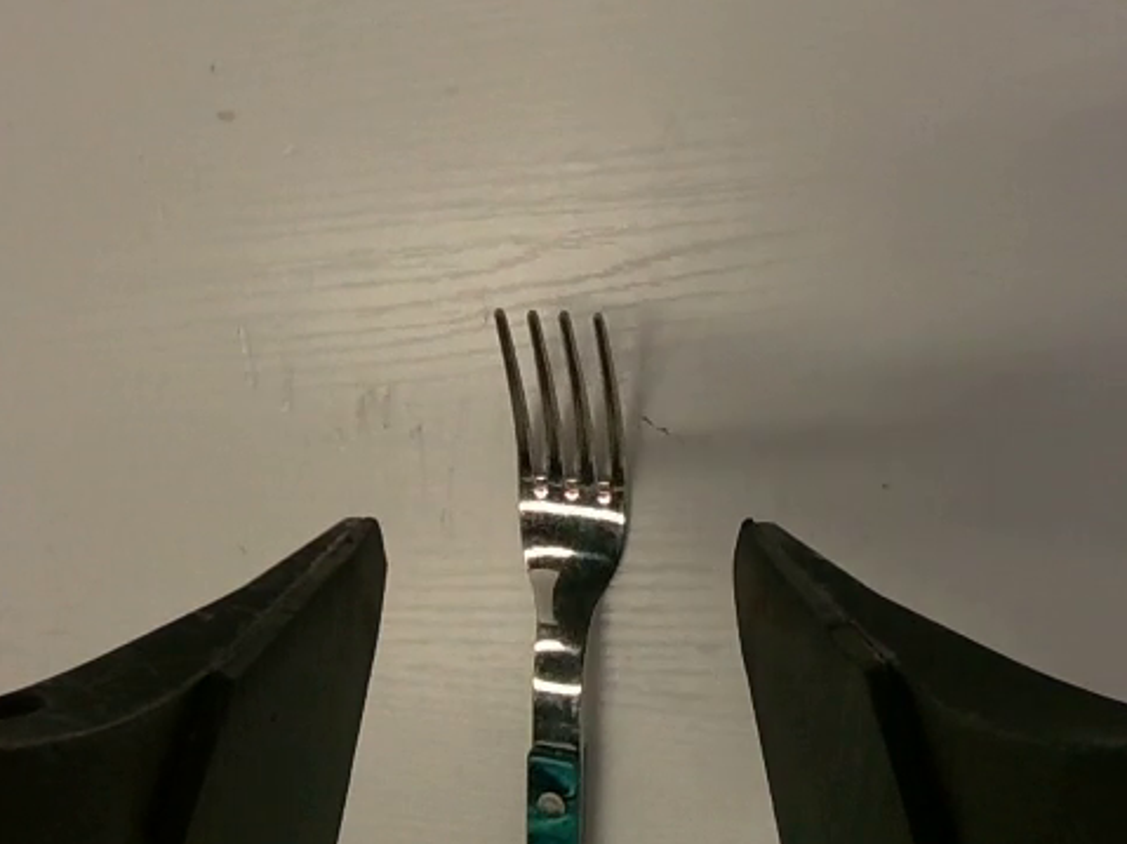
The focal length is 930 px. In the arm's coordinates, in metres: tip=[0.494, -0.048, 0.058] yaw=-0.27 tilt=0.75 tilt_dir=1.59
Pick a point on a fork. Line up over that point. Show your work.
Fork: at (570, 504)
Spot straight below the gripper: (619, 470)
Offset right in the image ≈ -0.010 m
Offset up in the image ≈ -0.008 m
Image right, in the arm's axes = (cos(yaw), sin(yaw)) = (cos(-0.27), sin(-0.27)) = (0.964, -0.267)
Image up, in the arm's axes = (-sin(yaw), cos(yaw)) = (0.267, 0.964)
Move = offset right × image right + offset up × image up = -0.010 × (0.964, -0.267) + (-0.008) × (0.267, 0.964) = (-0.012, -0.005) m
New position = tip + move = (0.494, -0.048) + (-0.012, -0.005) = (0.482, -0.053) m
Distance to move = √((-0.012)² + (-0.005)²) = 0.013 m
Lined up already (within 0.02 m)? 0.013 < 0.02, so yes
